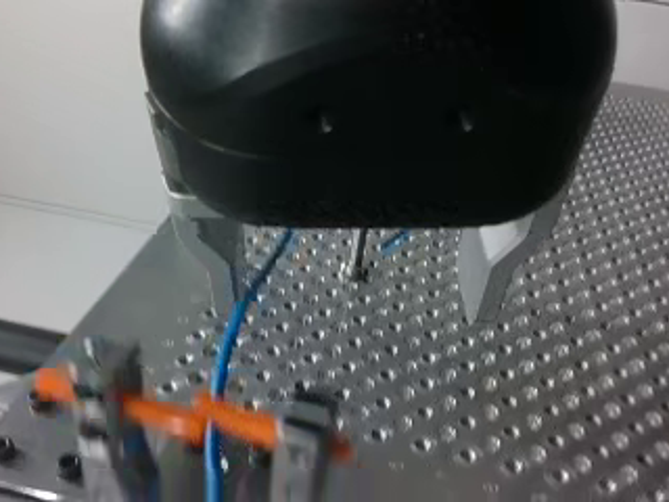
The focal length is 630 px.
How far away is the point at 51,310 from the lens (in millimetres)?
1337

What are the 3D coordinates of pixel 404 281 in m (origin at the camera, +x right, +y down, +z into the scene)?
(0.043, 0.019, 0.396)

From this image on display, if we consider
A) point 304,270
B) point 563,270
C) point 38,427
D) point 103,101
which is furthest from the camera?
point 103,101

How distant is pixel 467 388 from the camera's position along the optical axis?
1.057 feet

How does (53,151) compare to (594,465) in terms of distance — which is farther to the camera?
(53,151)

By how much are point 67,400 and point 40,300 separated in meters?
1.20

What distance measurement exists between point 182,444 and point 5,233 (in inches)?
58.81

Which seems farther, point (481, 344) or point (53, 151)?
point (53, 151)

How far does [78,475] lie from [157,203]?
1.38 metres

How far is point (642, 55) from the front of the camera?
1189 mm

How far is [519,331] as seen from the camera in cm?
36.6

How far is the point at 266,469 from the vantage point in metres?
0.26

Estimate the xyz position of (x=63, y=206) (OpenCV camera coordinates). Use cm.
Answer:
(-70.6, -11.7, 163.6)

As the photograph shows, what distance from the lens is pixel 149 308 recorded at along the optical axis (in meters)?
0.34

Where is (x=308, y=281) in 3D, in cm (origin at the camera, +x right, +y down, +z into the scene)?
(-1.6, 1.8, 38.3)

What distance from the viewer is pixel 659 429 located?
31.4cm

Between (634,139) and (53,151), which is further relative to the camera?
(53,151)

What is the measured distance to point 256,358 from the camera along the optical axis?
324mm

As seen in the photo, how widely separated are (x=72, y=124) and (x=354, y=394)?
54.92 inches

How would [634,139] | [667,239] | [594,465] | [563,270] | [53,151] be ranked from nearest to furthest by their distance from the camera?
1. [594,465]
2. [563,270]
3. [667,239]
4. [634,139]
5. [53,151]

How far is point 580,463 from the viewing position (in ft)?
0.96

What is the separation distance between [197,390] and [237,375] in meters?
0.02

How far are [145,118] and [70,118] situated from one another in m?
0.20
